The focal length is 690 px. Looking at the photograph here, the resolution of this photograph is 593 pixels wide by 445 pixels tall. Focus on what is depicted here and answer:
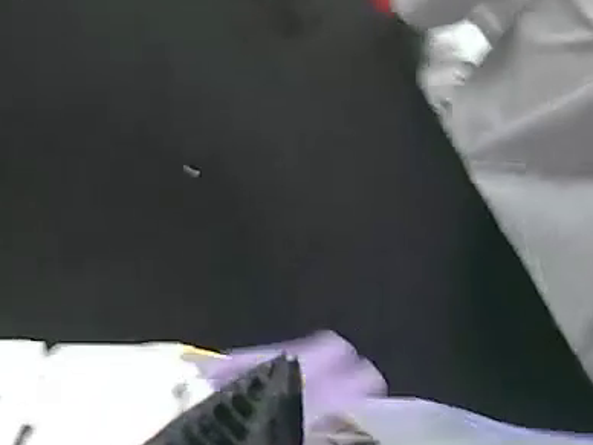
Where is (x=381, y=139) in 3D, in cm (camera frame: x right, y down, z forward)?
(7.0, -6.8, 57.0)

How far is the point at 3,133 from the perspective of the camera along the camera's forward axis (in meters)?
0.43

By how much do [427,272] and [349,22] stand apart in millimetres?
242

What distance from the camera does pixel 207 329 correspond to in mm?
428

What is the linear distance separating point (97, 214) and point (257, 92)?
16.6 cm

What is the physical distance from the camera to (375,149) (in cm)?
56.3

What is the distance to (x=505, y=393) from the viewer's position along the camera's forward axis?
1.635ft

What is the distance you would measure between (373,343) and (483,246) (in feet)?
0.49

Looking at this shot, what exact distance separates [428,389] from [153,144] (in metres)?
0.25

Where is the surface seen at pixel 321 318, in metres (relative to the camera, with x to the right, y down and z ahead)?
(0.017, 0.065, 0.466)

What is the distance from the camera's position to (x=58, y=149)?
444 mm

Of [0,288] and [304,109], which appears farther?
[304,109]

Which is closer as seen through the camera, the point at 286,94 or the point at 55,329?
the point at 55,329

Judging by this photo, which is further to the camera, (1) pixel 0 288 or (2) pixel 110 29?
(2) pixel 110 29

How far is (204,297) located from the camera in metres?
0.44

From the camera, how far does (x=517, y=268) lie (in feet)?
1.86

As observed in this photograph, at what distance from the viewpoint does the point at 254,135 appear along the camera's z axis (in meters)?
0.51

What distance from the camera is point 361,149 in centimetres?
55.6

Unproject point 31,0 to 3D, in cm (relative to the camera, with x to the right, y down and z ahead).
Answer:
(-17.9, -15.0, 49.3)

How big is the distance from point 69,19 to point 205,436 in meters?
0.45

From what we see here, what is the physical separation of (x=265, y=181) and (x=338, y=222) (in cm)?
6.2
